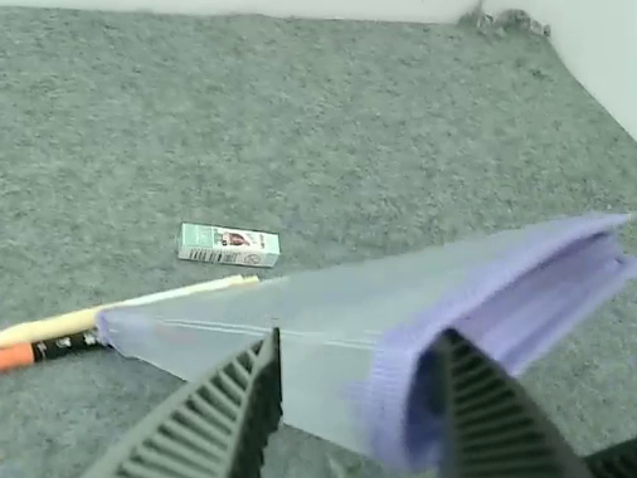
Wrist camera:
Input: Estimate the distance between the camera and the small rectangular eraser @ 228,245. A rough figure will do.
Output: 34 centimetres.
Input: How much distance separates the camera from the spot at 567,130? A rough figure will do.
Output: 60 centimetres.
Input: Depth check: is the spot at 295,457 in front of the spot at 208,201 from the camera's point of view?
Output: Yes.
Input: How do the spot at 431,161 and the cream pencil @ 61,325 compare, which is closer to the camera?
Output: The cream pencil @ 61,325.
Input: In this picture, how far from the camera is the spot at 15,107? A rough figure will do.
Output: 37 centimetres.
Input: Between the spot at 295,457 and the cream pencil @ 61,325, what's the distance? A rough figure will do.
Output: 14 centimetres.
